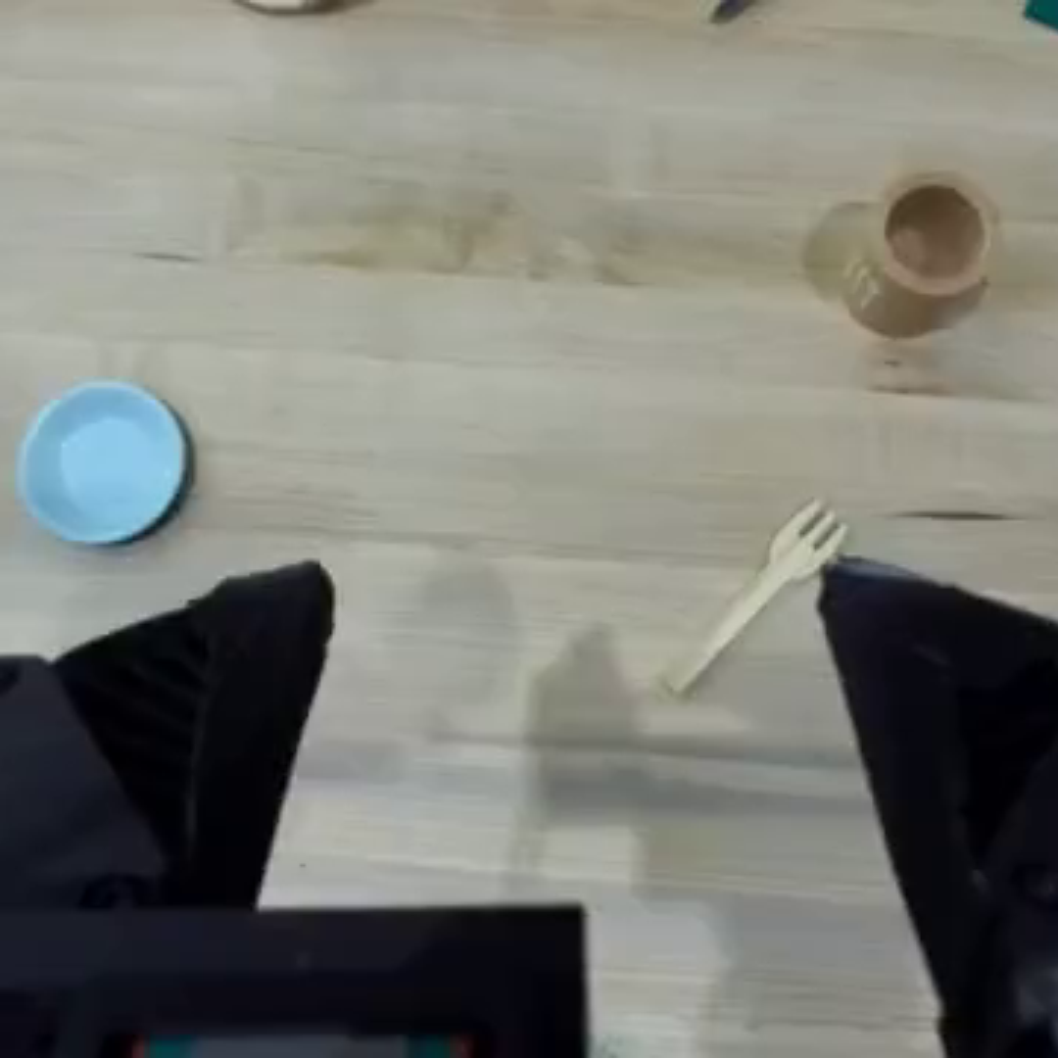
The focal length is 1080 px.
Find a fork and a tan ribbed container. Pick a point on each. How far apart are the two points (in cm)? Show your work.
Fork: at (806, 542), depth ≈ 50.5 cm
Tan ribbed container: at (918, 274), depth ≈ 50.5 cm
Gap across the image ≈ 13.6 cm
Depth gap = 50.5 − 50.5 = 0.0 cm
Distance = √(gap across the image² + depth gap²) = √(13.6² + 0.0²) = 13.6 cm
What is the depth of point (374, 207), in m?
0.541
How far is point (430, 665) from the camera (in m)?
0.504
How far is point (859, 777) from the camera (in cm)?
49.1
